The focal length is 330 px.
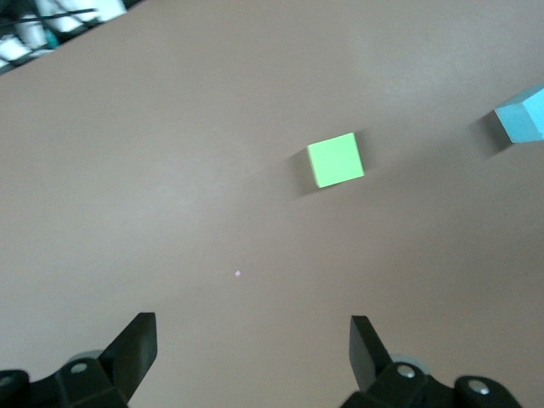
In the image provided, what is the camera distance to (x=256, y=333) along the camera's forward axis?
0.551 meters

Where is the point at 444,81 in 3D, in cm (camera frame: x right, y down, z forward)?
(25.4, -18.9, 48.8)

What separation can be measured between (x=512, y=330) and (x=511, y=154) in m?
0.283

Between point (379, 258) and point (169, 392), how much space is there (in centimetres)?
42.9

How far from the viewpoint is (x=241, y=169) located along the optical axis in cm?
51.9

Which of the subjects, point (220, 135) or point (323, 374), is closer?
point (220, 135)

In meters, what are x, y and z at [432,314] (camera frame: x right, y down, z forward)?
(0.256, 0.175, 0.533)

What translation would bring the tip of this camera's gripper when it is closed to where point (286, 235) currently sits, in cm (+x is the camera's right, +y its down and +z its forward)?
(3.0, -1.9, 36.4)

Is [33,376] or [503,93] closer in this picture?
[503,93]

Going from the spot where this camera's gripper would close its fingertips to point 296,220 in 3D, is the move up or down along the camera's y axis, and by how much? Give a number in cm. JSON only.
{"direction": "up", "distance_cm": 4.2}

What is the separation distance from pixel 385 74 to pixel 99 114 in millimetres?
447

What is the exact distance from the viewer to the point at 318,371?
554 mm

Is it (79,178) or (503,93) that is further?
(79,178)

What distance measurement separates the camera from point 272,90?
0.502m

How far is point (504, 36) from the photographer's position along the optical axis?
476 millimetres

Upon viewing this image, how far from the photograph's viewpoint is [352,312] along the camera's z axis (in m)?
0.538

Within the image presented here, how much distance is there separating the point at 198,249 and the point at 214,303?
0.314 ft

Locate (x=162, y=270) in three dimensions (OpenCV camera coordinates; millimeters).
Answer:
(-186, 105, 545)

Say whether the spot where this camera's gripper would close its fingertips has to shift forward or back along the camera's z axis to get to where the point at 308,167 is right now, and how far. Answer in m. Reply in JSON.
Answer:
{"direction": "forward", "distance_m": 0.349}

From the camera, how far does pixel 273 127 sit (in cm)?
50.9

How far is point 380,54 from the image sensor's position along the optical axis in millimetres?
488

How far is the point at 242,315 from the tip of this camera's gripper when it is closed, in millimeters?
404

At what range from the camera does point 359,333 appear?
0.434 feet

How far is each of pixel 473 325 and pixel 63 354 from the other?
69.9 centimetres

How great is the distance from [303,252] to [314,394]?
250mm
